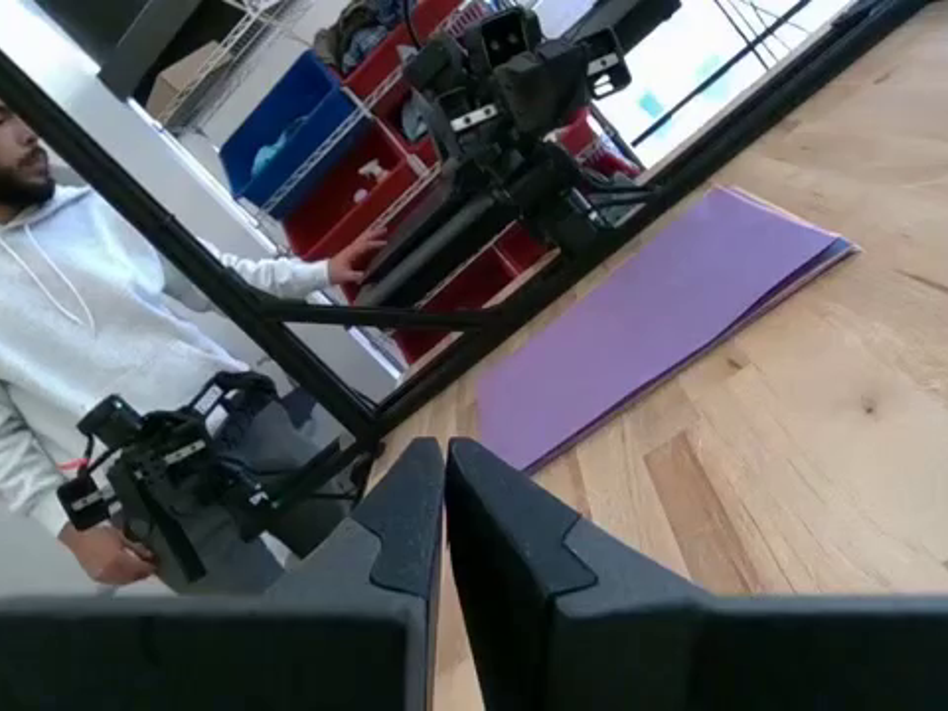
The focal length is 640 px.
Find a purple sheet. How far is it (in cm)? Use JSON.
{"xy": [735, 255], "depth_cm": 49.9}
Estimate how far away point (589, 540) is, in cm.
6.9
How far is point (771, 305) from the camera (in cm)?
42.2
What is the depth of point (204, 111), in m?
2.38
